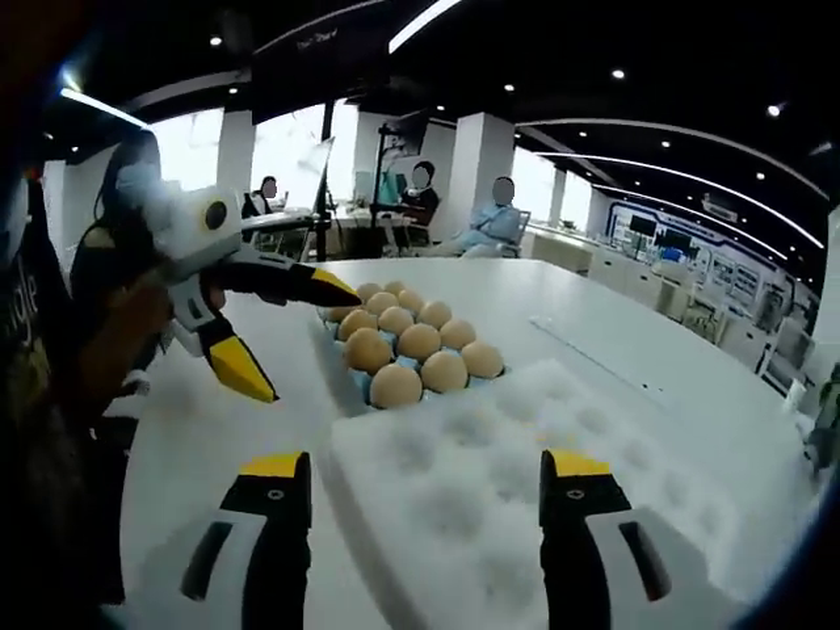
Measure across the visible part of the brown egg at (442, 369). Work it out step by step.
Physical size ≈ 3.4 cm
Edges: (439, 351), (447, 390)
Size in pixels = sqrt((447 - 439)^2 + (390 - 351)^2) = 40 px
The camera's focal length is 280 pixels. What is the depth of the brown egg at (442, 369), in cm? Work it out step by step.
Distance = focal length * physical size / size in pixels = 280 * 3.4 / 40 = 23.8 cm
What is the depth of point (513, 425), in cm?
19.3
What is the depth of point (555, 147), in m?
4.72
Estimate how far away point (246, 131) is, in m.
2.92
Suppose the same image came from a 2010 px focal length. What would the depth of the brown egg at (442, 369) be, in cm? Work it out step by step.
Distance = focal length * physical size / size in pixels = 2010 * 3.4 / 40 = 170.8 cm
